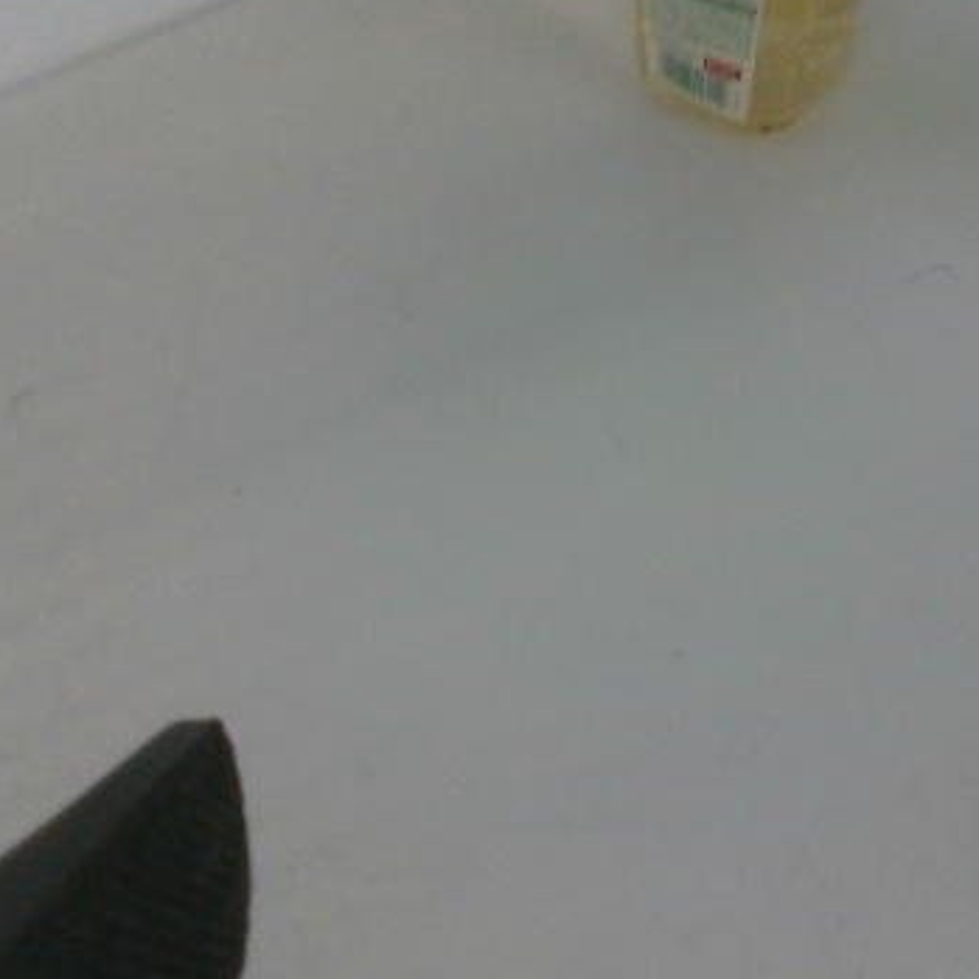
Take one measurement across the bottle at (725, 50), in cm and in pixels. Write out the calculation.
Physical size: about 6.6 cm
Edges: (638, 50), (851, 50)
Apparent size = 851 - 638 = 213 px
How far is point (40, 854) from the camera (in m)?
0.09
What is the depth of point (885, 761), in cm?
31.5
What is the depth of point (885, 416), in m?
0.36
